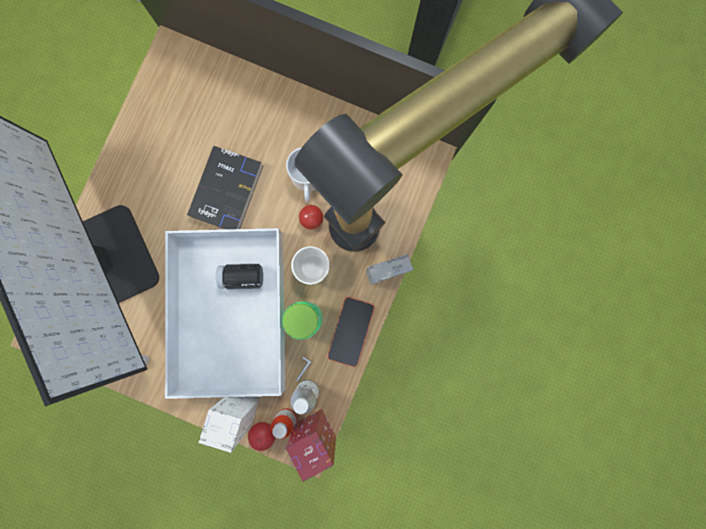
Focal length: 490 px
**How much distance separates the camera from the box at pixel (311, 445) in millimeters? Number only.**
969

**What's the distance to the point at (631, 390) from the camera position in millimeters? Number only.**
2073

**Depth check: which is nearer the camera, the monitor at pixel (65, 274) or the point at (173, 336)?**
monitor at pixel (65, 274)

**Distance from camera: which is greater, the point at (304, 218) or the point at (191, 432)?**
point at (191, 432)

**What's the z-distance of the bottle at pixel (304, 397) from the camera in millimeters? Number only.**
1028

